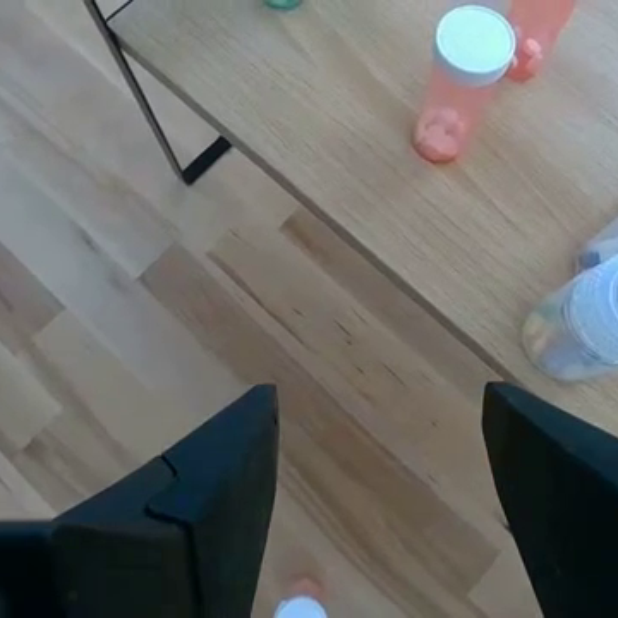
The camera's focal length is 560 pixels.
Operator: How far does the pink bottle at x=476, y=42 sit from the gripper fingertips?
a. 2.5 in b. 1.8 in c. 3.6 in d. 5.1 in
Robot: d
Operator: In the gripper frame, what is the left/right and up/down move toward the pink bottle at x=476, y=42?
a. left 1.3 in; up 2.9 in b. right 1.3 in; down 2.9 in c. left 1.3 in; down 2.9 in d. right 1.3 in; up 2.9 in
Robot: d
